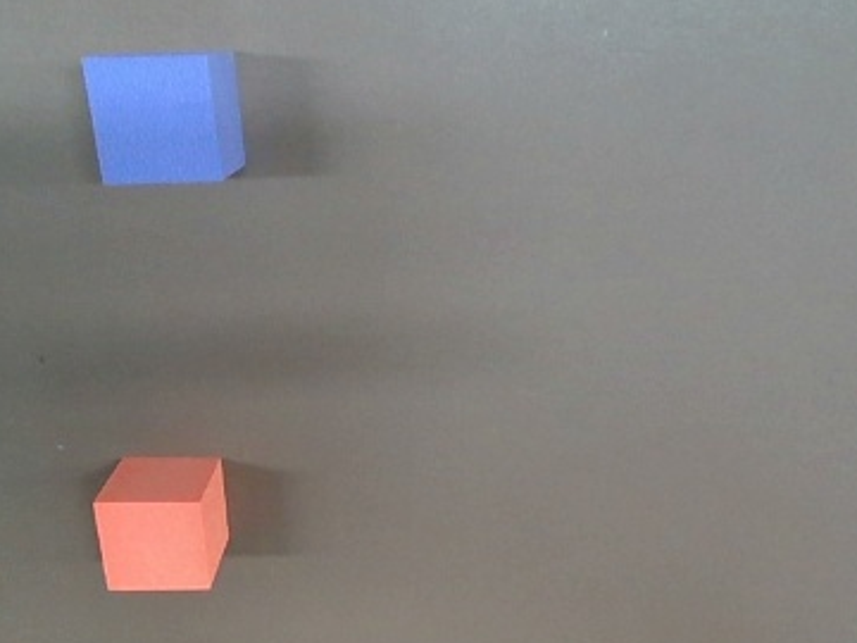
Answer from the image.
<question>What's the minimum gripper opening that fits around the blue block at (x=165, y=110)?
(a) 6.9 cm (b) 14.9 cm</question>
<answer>(a) 6.9 cm</answer>
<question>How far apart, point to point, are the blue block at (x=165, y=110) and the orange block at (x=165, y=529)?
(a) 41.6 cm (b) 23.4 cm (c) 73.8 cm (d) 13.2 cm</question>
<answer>(b) 23.4 cm</answer>
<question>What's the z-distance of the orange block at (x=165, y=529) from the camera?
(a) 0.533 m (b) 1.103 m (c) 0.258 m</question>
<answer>(a) 0.533 m</answer>
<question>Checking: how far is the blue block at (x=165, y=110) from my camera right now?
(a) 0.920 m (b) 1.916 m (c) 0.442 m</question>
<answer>(c) 0.442 m</answer>
